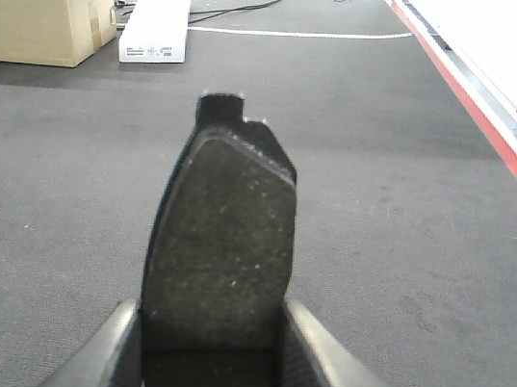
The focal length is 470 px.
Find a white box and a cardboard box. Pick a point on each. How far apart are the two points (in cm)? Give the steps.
White box: at (156, 33), depth ≈ 104.3 cm
Cardboard box: at (8, 29), depth ≈ 96.9 cm
Offset in the image plane ≈ 29.2 cm
Depth offset = 104.3 - 96.9 = 7.4 cm
Total distance = √(offset in the image plane² + depth offset²) = √(29.2² + 7.4²) = 30.1 cm
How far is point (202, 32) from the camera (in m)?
1.222
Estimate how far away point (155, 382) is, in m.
0.121
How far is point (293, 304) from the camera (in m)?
0.118
